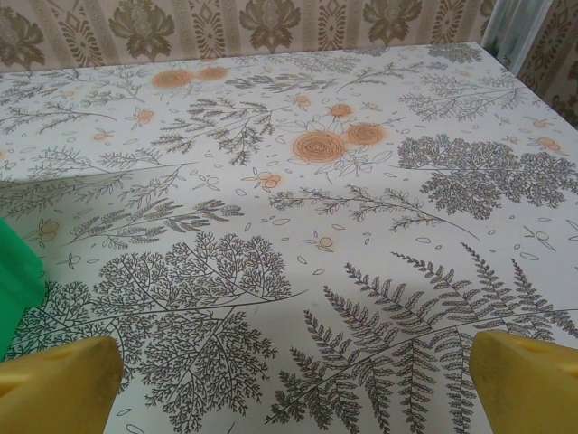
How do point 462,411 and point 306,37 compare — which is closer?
point 462,411

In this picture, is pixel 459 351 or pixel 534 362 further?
pixel 459 351

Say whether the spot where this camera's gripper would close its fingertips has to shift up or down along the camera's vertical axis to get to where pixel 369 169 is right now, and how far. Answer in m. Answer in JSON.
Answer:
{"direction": "up", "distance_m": 0.070}

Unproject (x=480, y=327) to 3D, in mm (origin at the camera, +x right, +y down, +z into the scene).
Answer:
(95, 56, 176)

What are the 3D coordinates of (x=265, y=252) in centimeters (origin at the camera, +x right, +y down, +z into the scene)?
(-1.6, 2.1, 20.8)

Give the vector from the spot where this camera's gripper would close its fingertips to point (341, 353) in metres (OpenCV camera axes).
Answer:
(0.023, 0.030, 0.075)

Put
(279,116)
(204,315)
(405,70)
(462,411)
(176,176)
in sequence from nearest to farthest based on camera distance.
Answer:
(462,411), (204,315), (176,176), (279,116), (405,70)

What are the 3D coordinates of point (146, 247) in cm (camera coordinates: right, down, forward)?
(-8.7, 1.8, 21.2)

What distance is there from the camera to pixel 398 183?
0.810 feet

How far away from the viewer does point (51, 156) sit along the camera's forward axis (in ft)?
0.89

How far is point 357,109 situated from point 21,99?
31.5 cm

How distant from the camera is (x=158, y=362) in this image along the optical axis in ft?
0.55

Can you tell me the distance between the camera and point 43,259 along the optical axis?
0.21m

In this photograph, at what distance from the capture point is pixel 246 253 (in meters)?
0.21

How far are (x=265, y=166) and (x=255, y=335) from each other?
0.13m

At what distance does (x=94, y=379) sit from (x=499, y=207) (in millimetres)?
240

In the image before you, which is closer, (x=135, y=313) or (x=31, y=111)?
(x=135, y=313)

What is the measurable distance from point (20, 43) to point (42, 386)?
46.2 cm

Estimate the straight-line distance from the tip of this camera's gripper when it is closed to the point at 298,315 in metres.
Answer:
0.09

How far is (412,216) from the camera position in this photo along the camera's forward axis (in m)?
0.23

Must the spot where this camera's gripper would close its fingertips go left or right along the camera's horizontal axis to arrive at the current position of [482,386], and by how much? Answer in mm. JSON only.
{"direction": "right", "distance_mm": 48}

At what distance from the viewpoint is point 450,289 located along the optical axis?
190mm

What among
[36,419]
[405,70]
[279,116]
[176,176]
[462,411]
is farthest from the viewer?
[405,70]

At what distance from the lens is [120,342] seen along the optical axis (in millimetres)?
173

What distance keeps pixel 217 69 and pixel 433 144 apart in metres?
0.23

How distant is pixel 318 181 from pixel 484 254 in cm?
11.4

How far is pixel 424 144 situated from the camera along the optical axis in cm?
27.6
